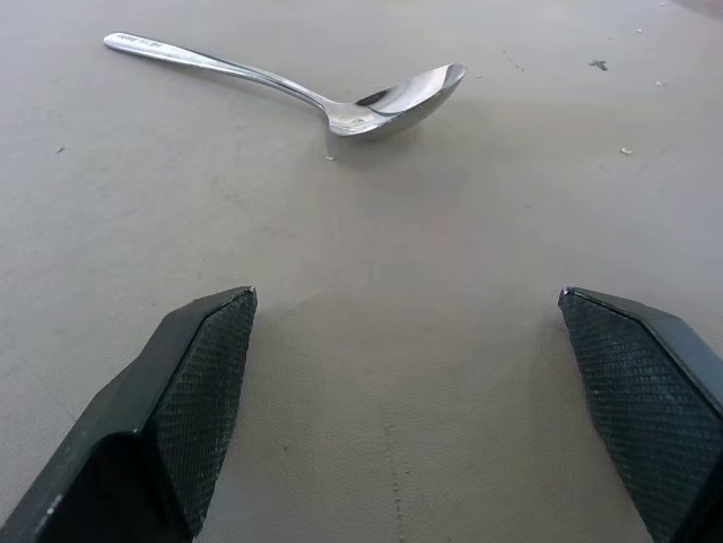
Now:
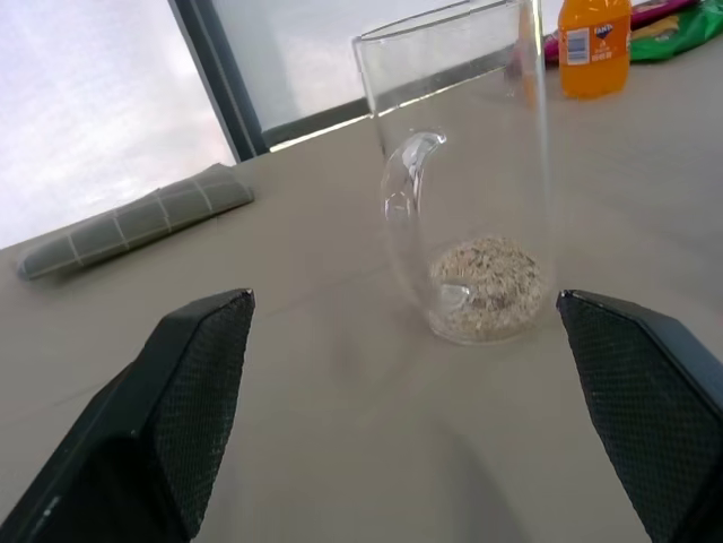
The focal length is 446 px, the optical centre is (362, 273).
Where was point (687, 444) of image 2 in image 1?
on the gripper
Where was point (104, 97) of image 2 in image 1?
out of view
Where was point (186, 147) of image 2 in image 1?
out of view
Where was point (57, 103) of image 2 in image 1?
out of view
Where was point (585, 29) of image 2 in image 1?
out of view
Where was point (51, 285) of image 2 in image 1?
out of view
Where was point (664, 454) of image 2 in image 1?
on the gripper
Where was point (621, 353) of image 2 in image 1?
on the gripper
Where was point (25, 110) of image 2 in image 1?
out of view
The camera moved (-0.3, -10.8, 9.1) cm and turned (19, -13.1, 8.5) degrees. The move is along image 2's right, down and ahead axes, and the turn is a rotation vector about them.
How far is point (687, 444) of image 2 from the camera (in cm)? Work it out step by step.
Same point in image 1: it moves with the camera, so can't triangulate
Estimated depth ≈ 6.2 cm
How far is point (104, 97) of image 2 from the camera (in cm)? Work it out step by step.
Same point in image 1: out of view, so can't triangulate
Estimated depth ≈ 67.7 cm
